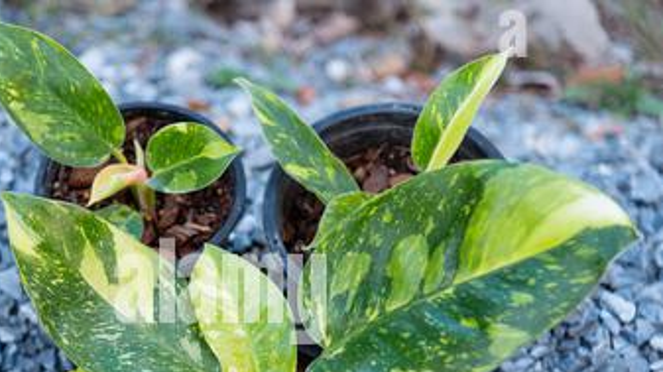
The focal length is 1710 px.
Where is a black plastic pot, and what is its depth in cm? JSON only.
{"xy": [345, 146], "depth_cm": 98.1}
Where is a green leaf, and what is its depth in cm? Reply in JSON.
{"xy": [451, 278], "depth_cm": 76.1}
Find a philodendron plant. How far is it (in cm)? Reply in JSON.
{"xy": [237, 329], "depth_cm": 80.8}
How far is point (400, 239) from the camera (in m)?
0.776
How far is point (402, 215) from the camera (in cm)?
77.5
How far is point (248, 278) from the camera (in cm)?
80.6
